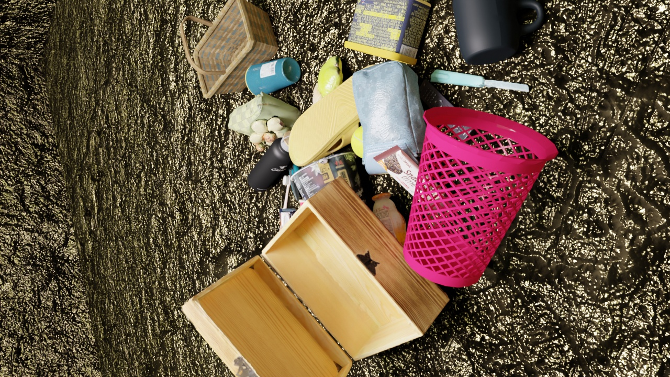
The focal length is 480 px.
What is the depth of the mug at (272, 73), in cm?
111.6
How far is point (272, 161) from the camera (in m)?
1.069
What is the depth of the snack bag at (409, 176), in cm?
79.5
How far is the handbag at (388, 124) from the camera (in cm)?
82.9
